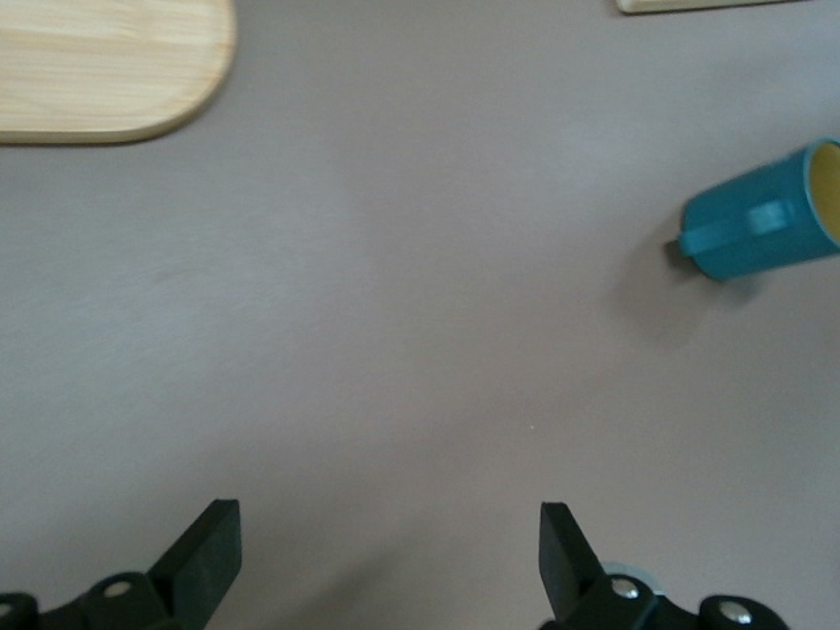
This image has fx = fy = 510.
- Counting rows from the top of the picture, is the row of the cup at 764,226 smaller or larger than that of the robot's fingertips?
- smaller
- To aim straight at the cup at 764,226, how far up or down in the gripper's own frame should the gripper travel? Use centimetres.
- up by 11 centimetres
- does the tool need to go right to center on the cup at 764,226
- yes
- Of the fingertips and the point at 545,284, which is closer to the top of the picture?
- the point at 545,284
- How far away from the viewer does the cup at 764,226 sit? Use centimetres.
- 34 centimetres
